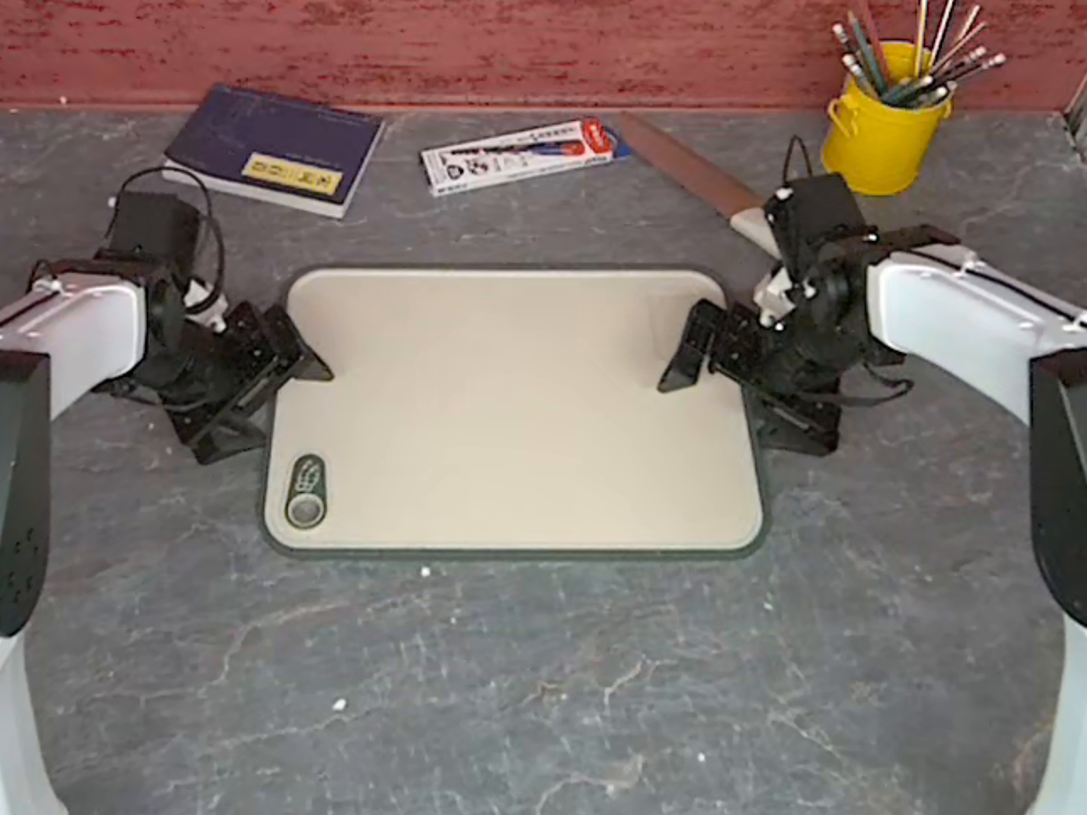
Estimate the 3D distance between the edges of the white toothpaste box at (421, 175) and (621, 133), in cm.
20.5
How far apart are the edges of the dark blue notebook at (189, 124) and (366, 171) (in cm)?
18.6
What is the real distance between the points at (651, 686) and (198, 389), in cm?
38.9
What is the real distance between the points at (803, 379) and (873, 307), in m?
0.147
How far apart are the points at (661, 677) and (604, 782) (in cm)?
8.5
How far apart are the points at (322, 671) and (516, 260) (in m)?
0.413
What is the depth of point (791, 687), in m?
0.878
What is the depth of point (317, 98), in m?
1.260
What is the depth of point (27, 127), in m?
1.228
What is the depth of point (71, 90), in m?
1.256
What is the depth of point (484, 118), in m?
1.234
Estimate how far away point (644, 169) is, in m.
1.188
